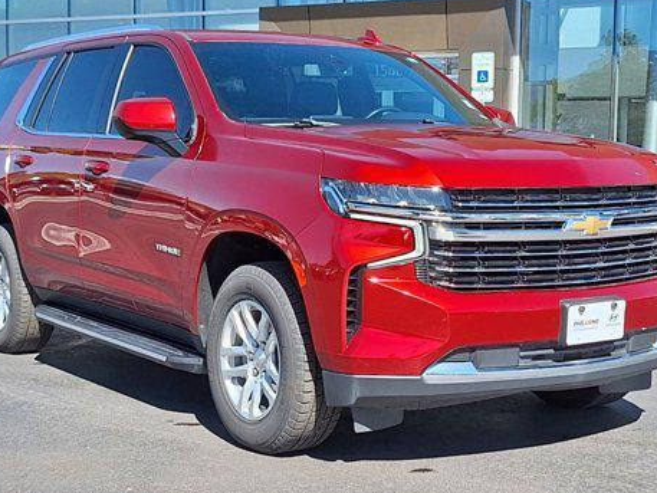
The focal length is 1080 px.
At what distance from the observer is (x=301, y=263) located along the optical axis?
173 inches

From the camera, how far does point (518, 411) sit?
5632mm

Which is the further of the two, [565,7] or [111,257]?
[565,7]

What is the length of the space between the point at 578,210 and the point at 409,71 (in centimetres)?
200

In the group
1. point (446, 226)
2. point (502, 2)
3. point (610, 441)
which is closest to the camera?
point (446, 226)

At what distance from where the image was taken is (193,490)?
14.2 feet

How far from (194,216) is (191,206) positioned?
55 mm

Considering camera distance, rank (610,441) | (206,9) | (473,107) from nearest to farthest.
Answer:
(610,441) < (473,107) < (206,9)

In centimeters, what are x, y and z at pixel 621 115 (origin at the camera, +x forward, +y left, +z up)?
(1723, -470, 210)

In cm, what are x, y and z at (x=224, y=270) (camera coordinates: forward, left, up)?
(512, 49, -12)

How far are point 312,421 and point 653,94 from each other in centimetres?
1391

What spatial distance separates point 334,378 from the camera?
431 centimetres

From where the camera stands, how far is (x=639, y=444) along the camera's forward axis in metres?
5.05

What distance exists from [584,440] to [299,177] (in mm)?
1903

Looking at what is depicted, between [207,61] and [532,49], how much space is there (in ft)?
43.3

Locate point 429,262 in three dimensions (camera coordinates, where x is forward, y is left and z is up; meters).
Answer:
(4.22, -0.39, -0.06)

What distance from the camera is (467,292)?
427 cm

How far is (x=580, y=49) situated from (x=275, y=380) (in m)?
14.1

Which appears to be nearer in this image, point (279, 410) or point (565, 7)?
point (279, 410)

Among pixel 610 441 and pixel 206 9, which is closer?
pixel 610 441

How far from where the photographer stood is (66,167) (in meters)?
6.13

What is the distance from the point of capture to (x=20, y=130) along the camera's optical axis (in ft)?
22.5

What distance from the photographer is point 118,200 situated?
5.61 meters
